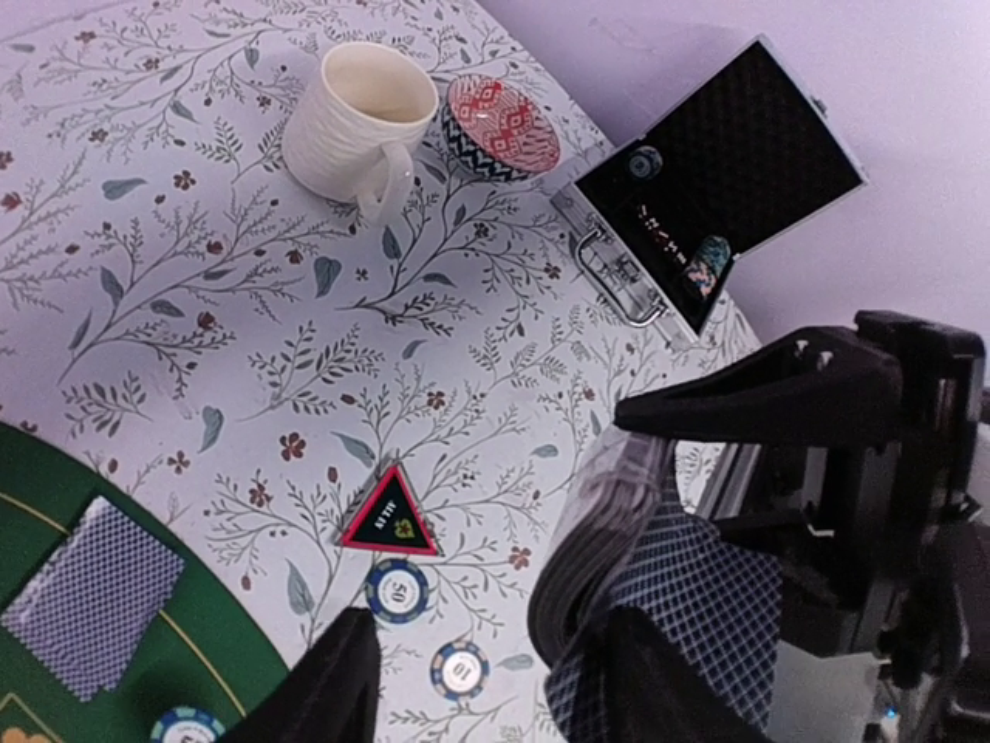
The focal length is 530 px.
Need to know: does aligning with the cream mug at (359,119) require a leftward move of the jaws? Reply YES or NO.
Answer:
YES
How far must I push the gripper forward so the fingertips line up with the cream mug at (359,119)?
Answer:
276 mm
